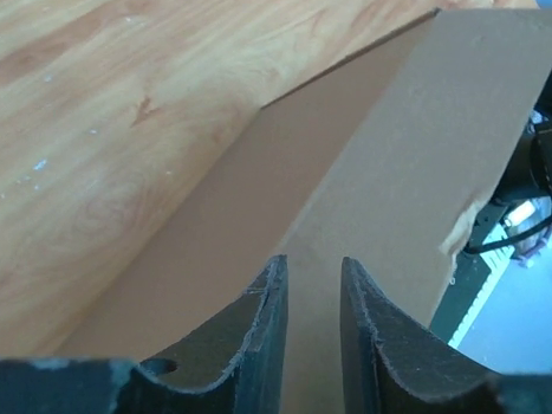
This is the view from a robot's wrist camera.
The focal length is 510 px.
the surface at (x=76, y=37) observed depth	33cm
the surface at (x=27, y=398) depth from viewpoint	3cm
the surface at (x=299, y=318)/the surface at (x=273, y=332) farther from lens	the surface at (x=299, y=318)
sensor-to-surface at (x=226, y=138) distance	38cm
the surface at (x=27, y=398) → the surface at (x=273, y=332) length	6cm
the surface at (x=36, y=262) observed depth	31cm
